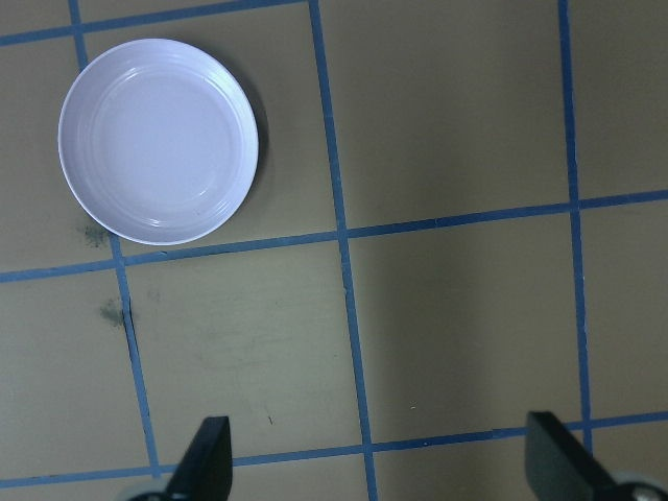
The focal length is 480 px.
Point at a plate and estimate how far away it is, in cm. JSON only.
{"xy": [159, 129], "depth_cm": 49.2}
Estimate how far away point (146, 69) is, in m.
0.480
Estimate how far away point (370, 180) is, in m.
0.497
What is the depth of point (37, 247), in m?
0.514
